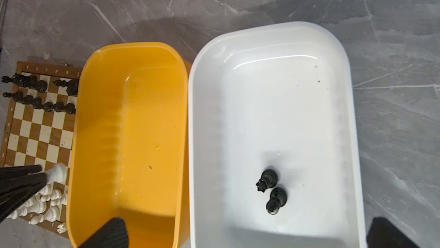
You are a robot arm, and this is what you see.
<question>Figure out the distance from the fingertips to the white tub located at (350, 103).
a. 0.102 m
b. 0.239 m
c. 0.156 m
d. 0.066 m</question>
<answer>c.</answer>
